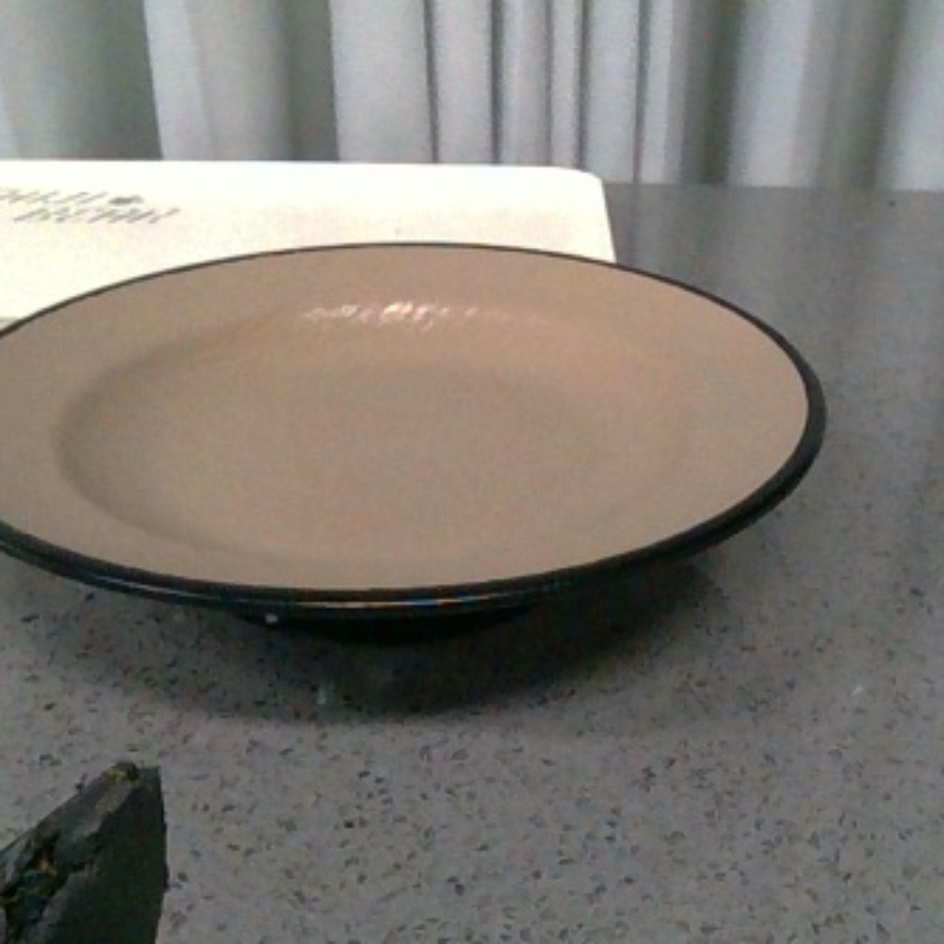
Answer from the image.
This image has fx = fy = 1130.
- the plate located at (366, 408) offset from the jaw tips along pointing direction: 0.23 meters
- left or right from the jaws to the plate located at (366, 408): Left
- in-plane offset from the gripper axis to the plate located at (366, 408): Left: 0.05 meters, then down: 0.06 meters
